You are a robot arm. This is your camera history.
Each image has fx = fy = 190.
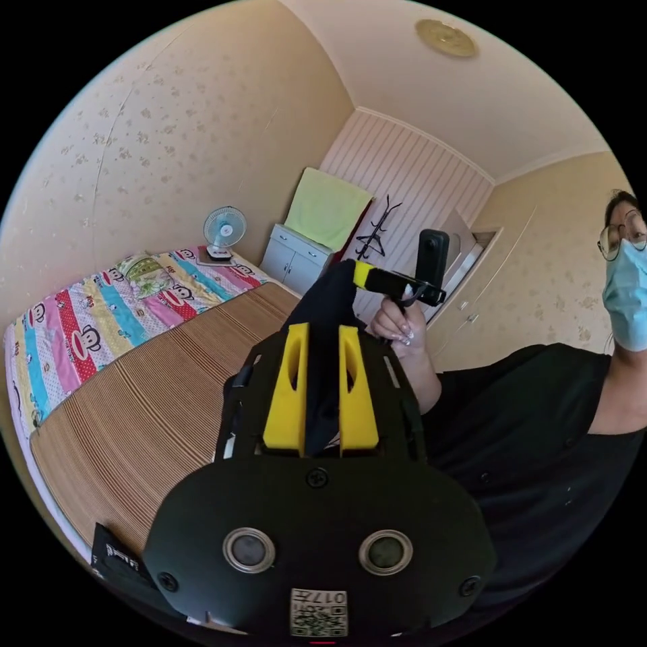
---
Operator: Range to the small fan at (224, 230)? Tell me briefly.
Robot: Roughly 112 cm from the viewpoint.
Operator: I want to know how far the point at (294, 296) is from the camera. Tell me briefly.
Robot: I'd estimate 130 cm.
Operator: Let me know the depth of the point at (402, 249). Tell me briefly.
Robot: I'd say 215 cm.
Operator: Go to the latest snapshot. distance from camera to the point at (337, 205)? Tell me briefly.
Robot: About 195 cm from the camera.
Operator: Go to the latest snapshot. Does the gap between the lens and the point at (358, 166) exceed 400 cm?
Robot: nope
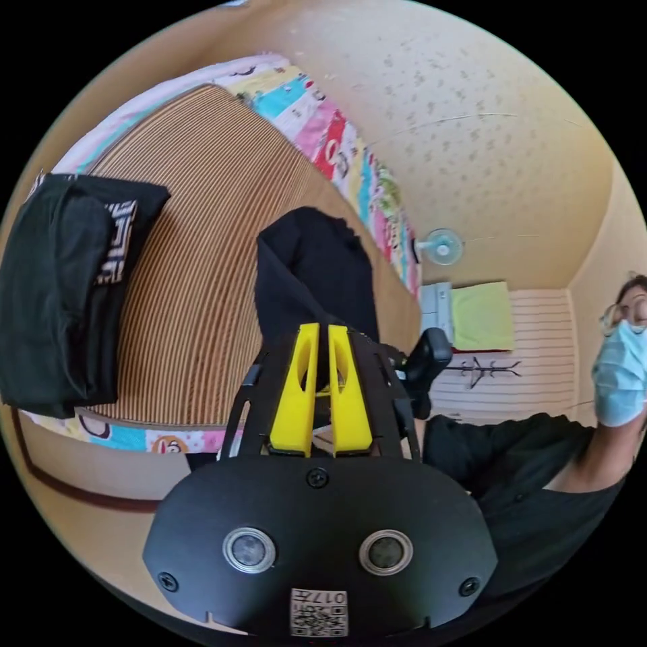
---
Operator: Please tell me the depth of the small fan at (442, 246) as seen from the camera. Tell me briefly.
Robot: Looks like 126 cm.
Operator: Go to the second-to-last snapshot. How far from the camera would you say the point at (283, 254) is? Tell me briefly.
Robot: The depth is 212 cm.
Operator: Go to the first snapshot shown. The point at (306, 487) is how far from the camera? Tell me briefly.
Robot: Close to 4 cm.
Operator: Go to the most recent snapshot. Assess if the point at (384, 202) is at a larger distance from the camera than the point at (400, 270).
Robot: nope
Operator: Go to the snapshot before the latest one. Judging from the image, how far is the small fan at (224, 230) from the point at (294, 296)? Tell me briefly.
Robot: That's roughly 72 cm.
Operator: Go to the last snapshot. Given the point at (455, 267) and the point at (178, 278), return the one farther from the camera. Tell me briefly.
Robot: The point at (455, 267) is further.
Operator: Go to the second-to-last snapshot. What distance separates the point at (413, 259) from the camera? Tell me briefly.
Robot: The camera is 216 cm from the point at (413, 259).
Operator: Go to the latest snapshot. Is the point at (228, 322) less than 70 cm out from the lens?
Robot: yep
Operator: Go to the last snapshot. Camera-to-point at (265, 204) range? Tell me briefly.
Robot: 35 cm from the camera.
